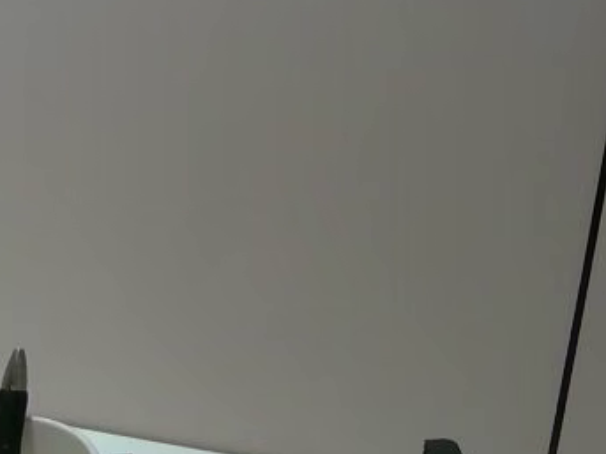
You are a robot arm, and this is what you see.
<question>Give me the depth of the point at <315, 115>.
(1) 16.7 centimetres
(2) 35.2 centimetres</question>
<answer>(2)</answer>
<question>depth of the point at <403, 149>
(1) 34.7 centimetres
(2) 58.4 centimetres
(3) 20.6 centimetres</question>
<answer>(1)</answer>
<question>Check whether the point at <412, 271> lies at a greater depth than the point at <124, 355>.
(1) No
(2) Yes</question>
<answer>(1)</answer>
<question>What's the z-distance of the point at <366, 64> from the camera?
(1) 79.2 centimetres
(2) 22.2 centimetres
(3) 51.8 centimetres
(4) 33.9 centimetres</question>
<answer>(4)</answer>
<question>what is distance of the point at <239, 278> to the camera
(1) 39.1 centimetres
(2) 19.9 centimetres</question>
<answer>(1)</answer>
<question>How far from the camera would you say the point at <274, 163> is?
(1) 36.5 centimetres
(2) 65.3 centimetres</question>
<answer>(1)</answer>
